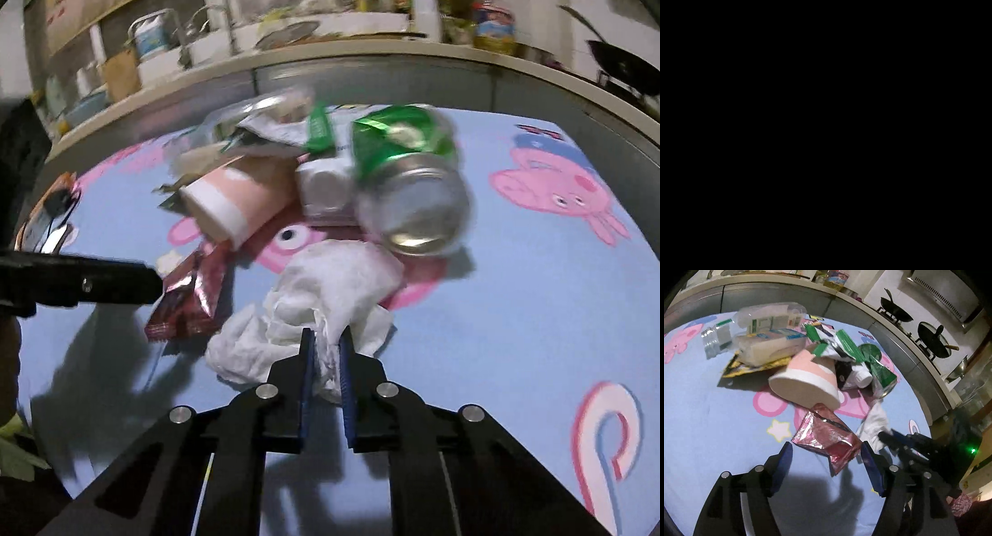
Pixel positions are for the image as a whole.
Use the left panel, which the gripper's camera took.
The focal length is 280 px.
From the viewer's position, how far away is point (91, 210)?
1.053 ft

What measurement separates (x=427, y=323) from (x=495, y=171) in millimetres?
192

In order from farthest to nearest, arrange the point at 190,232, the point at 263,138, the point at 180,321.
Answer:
the point at 190,232 > the point at 263,138 > the point at 180,321

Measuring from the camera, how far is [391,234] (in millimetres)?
150

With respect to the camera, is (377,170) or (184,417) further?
(377,170)

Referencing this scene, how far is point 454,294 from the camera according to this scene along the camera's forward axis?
15.3 centimetres

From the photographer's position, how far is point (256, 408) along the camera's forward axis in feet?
0.228

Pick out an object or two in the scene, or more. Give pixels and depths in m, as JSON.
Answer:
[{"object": "crumpled white tissue", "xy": [322, 300], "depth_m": 0.130}]

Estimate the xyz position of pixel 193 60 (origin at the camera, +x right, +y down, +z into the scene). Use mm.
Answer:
(-550, -844, 788)

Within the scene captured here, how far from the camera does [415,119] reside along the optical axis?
15.9cm

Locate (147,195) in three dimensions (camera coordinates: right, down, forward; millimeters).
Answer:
(-240, -97, 301)

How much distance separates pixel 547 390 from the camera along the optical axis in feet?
0.341

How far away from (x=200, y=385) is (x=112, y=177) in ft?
1.690

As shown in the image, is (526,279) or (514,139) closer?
(526,279)

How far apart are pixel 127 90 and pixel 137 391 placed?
4.784 feet

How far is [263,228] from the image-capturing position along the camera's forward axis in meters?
0.211

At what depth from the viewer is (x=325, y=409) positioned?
0.121 m

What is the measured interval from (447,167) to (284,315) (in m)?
0.112
